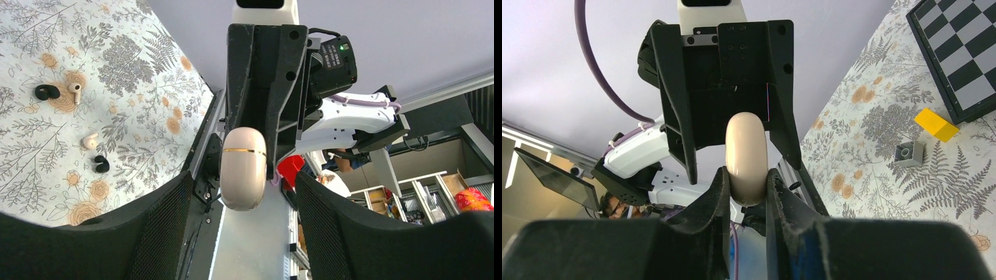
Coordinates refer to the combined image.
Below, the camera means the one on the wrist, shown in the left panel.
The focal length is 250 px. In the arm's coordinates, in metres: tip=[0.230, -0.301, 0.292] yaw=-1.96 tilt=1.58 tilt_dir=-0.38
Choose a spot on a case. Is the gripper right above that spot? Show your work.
Case: at (243, 169)
Spot straight below the gripper: (244, 174)
Offset right in the image ≈ -0.011 m
Offset up in the image ≈ -0.005 m
Image right, in the arm's axes = (cos(yaw), sin(yaw)) = (cos(-1.96), sin(-1.96)) = (-0.379, -0.925)
Image up, in the arm's axes = (-sin(yaw), cos(yaw)) = (0.925, -0.379)
Move = offset right · image right + offset up · image up = -0.011 · (-0.379, -0.925) + (-0.005) · (0.925, -0.379) = (0.000, 0.012) m
Goal = tip + move = (0.230, -0.301) + (0.000, 0.012) = (0.230, -0.289) m
Distance to move = √(0.000² + 0.012²) = 0.012 m
Lined up (within 0.02 m)? 0.012 < 0.02, so yes
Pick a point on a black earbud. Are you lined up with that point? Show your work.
Black earbud: at (47, 92)
Spot straight below the gripper: (244, 174)
Offset right in the image ≈ -0.072 m
Offset up in the image ≈ 0.183 m
Image right, in the arm's axes = (cos(yaw), sin(yaw)) = (cos(-1.96), sin(-1.96)) = (-0.379, -0.925)
Image up, in the arm's axes = (-sin(yaw), cos(yaw)) = (0.925, -0.379)
Move = offset right · image right + offset up · image up = -0.072 · (-0.379, -0.925) + 0.183 · (0.925, -0.379) = (0.197, -0.003) m
Goal = tip + move = (0.230, -0.301) + (0.197, -0.003) = (0.427, -0.304) m
Distance to move = √(0.197² + (-0.003)²) = 0.197 m
Lined up (within 0.02 m)? 0.197 ≥ 0.02, so no
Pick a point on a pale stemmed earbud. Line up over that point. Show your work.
Pale stemmed earbud: at (74, 90)
Spot straight below the gripper: (244, 174)
Offset right in the image ≈ -0.050 m
Offset up in the image ≈ 0.209 m
Image right, in the arm's axes = (cos(yaw), sin(yaw)) = (cos(-1.96), sin(-1.96)) = (-0.379, -0.925)
Image up, in the arm's axes = (-sin(yaw), cos(yaw)) = (0.925, -0.379)
Move = offset right · image right + offset up · image up = -0.050 · (-0.379, -0.925) + 0.209 · (0.925, -0.379) = (0.212, -0.033) m
Goal = tip + move = (0.230, -0.301) + (0.212, -0.033) = (0.442, -0.334) m
Distance to move = √(0.212² + (-0.033)²) = 0.215 m
Lined up before moving (within 0.02 m)? 0.215 ≥ 0.02, so no
